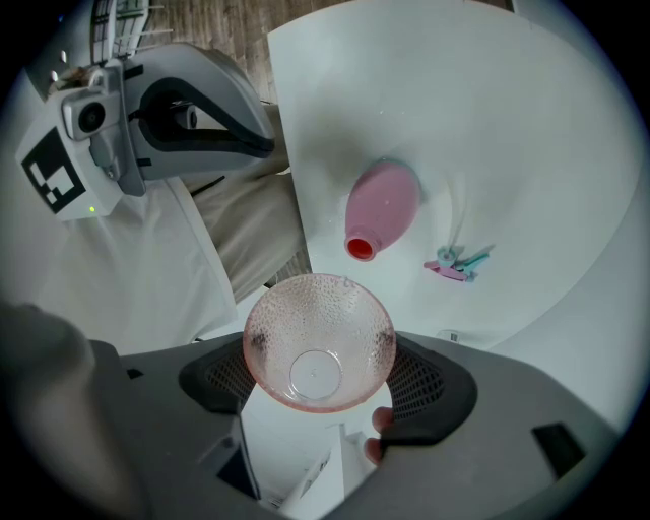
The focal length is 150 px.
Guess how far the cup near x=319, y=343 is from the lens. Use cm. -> Approximately 8.2 centimeters.
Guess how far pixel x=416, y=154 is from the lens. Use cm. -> Approximately 16.3 centimeters.
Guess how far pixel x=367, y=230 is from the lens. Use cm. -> Approximately 12.3 centimeters.
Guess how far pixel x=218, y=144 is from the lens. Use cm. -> Approximately 7.4 centimeters.
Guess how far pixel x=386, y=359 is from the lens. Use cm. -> Approximately 6.6 centimeters.
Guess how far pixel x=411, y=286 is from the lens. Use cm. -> Approximately 31.4 centimeters.
